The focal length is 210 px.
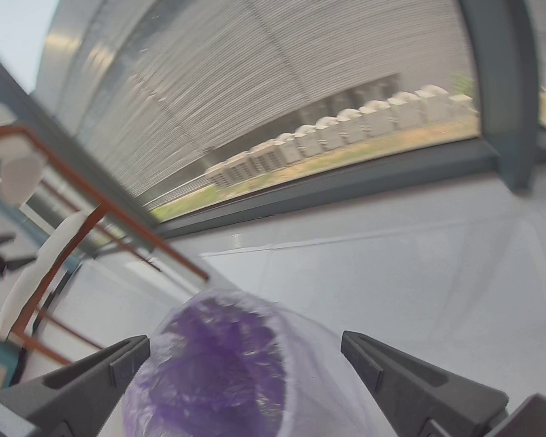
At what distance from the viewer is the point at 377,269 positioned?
406 mm

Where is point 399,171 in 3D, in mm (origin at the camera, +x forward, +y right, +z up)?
(485, 315, 118)

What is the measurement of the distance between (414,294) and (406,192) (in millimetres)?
265

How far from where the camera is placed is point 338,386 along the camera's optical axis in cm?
28.6

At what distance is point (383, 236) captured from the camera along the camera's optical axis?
17.67 inches

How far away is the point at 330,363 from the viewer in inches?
12.56

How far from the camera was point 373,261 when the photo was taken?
423mm

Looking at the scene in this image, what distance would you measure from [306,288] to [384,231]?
0.219 m

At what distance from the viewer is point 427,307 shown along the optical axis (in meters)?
0.307

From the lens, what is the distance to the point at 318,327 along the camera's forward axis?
381mm

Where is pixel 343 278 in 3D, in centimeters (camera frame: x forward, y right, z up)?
(43.1, 15.3, -12.5)

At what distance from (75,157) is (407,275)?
129.1 cm

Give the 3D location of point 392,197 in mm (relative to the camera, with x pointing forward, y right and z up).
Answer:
(505, 305, 56)

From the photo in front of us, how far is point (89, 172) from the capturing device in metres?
0.760

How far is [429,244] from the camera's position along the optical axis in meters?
0.378
